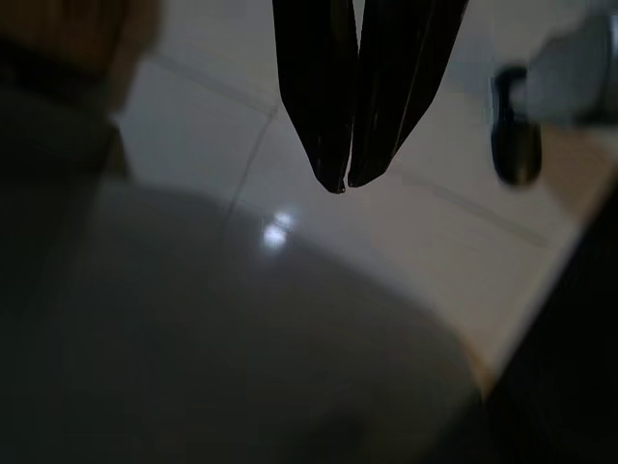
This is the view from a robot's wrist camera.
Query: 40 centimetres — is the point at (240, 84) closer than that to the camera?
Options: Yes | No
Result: No
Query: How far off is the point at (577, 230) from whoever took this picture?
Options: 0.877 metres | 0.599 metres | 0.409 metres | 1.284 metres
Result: 0.599 metres
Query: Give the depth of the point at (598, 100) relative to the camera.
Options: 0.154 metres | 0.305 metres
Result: 0.305 metres
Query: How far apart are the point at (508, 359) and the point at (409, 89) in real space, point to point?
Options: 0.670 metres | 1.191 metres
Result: 0.670 metres
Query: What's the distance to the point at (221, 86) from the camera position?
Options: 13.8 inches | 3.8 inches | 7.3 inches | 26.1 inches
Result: 26.1 inches
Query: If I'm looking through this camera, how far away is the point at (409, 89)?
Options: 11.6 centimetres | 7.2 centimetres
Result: 7.2 centimetres
